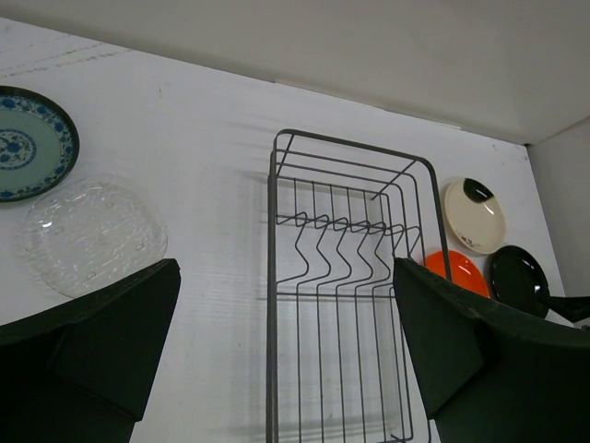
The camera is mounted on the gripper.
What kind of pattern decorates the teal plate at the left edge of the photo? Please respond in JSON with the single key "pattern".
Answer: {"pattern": "blue floral"}
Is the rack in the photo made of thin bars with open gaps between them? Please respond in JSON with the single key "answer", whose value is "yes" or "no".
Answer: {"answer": "yes"}
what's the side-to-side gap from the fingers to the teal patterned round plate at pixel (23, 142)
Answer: left: 32 cm
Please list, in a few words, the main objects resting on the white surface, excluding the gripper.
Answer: Wire rack and several plates or dishes
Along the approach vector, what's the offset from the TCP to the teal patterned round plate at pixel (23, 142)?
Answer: 27 cm
